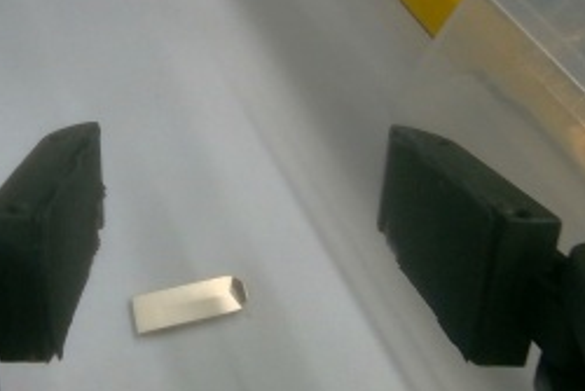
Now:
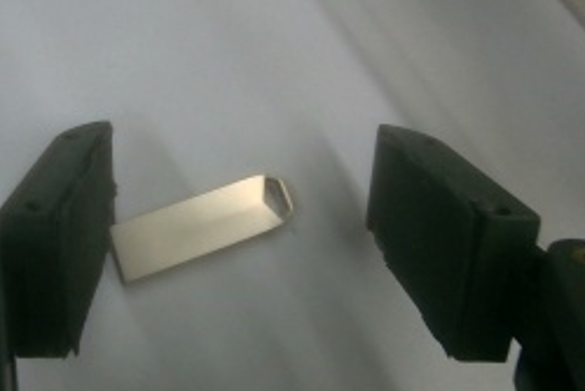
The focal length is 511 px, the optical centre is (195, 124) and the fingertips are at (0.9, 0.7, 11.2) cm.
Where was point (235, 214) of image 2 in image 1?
[211, 298]
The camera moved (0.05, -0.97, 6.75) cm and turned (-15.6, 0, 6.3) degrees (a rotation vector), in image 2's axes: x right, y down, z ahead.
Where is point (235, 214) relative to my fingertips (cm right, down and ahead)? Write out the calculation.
Same point in image 1: (211, 298)
Lens distortion: small
Corrected for the turn = (211, 298) rotated by (15.6, 0, -6.3) degrees = (221, 150)
Parallax in y = 150 - 214 = -64 px
Pixels from centre = 150 - 124 = 26 px
Depth = (focal length * move down - pixels from centre * move ahead) / parallax = (511 * (-0.97) - 26 * 6.75) / (-64) = (-495.67 - 175.5) / (-64) = -671.17 / (-64) = 10.5 cm
Right of the camera = (x - centre x) * depth / focal length = (235 - 195) * 10.5 / 511 = 0.8 cm
Down from the camera = (y - centre y) * depth / focal length = (214 - 124) * 10.5 / 511 = 1.8 cm
From the fingertips = (right, down, depth) - fingertips = (0.8, 1.8, 10.5) - (0.9, 0.7, 11.2) = (-0.1, 1.1, -0.7) cm
Would closing now pinch that exact spot? yes
